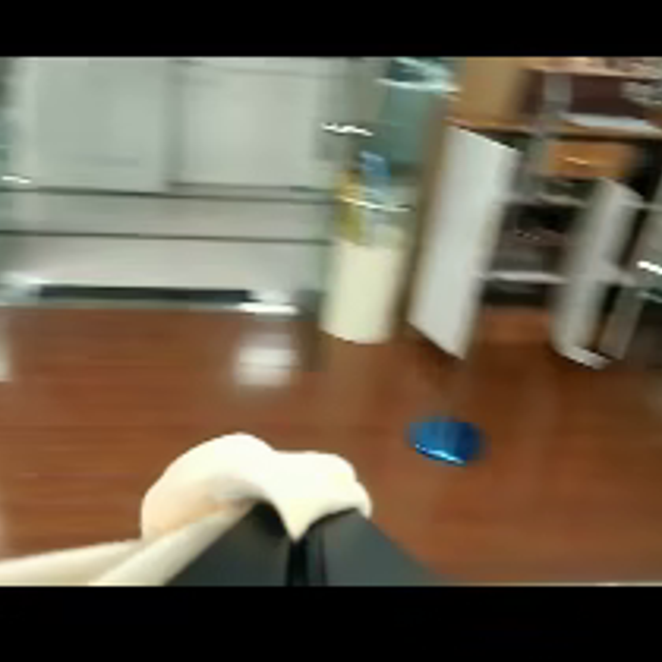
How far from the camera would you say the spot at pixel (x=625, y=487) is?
1.83 m
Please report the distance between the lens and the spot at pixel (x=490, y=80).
2.27 m
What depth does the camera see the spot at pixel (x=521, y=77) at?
2.27 m
